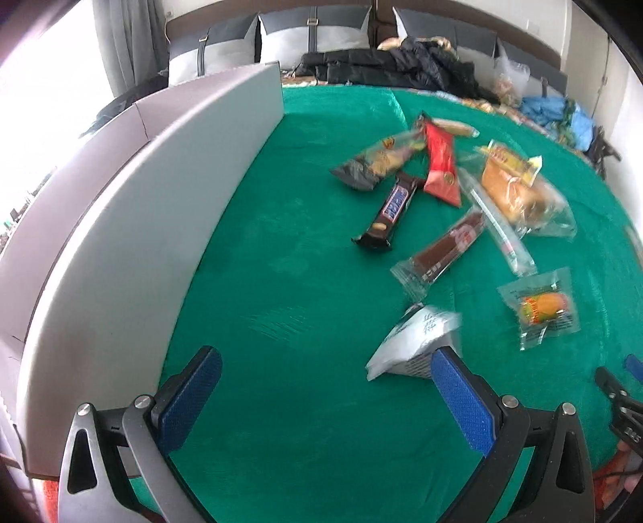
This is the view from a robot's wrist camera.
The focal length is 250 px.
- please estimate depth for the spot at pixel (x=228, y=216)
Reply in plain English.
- The spot at pixel (x=228, y=216) sits about 21.1 cm away.
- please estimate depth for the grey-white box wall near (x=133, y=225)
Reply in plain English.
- The grey-white box wall near (x=133, y=225) sits about 10.5 cm away.
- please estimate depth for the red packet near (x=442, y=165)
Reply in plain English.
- The red packet near (x=442, y=165) sits about 21.1 cm away.
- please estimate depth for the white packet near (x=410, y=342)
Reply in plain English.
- The white packet near (x=410, y=342) sits about 11.6 cm away.
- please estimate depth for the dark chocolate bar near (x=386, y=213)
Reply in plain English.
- The dark chocolate bar near (x=386, y=213) sits about 18.2 cm away.
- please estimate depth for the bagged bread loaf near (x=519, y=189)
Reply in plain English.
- The bagged bread loaf near (x=519, y=189) sits about 16.9 cm away.
